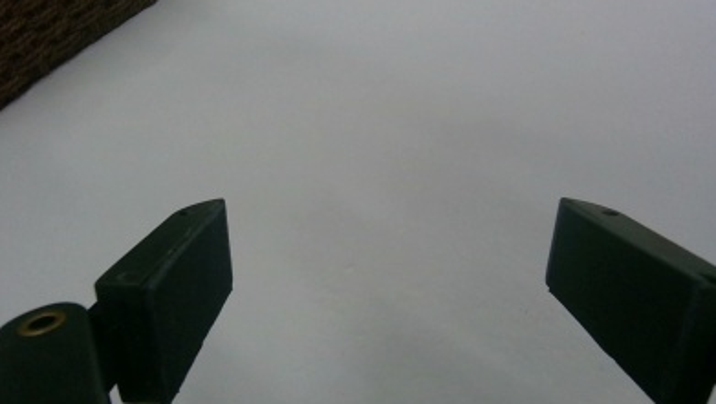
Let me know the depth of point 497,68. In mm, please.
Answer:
239 millimeters.
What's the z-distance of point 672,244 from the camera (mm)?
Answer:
74 millimeters.
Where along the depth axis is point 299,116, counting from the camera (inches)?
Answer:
9.5 inches.
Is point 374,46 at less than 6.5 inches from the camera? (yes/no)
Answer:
No.
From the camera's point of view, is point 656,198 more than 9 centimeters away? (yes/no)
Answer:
Yes.
